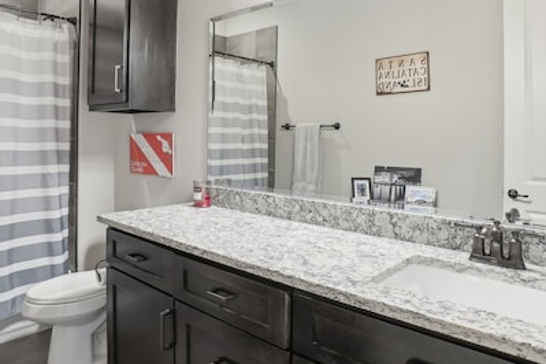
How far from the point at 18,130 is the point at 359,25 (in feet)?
6.92

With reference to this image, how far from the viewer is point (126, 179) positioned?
2.77 metres

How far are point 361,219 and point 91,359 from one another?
1710 millimetres

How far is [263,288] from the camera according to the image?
116 cm

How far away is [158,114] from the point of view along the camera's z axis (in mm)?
2515

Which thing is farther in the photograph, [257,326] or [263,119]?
[263,119]

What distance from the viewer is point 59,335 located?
2265mm

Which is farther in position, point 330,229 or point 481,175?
point 330,229

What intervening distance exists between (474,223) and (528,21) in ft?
2.09

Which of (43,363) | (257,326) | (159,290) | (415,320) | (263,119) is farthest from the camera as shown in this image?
(43,363)

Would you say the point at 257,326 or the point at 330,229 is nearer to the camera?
the point at 257,326

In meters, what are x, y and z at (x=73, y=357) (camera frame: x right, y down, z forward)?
(-1.04, 0.91, 2.27)

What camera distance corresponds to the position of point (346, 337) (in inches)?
38.5

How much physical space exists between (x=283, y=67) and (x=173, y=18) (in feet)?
2.92

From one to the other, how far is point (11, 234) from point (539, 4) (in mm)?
2807

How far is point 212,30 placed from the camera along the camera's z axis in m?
2.11

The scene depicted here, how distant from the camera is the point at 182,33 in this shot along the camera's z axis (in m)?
2.29

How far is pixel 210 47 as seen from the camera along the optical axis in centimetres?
213

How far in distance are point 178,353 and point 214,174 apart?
95 cm

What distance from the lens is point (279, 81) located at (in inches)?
72.6

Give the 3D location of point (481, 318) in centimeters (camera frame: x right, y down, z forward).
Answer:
(41, 26, 82)

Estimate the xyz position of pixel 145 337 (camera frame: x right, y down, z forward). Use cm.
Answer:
(-47, 58, 162)

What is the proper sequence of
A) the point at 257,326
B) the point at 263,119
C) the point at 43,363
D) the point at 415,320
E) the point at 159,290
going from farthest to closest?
the point at 43,363 → the point at 263,119 → the point at 159,290 → the point at 257,326 → the point at 415,320
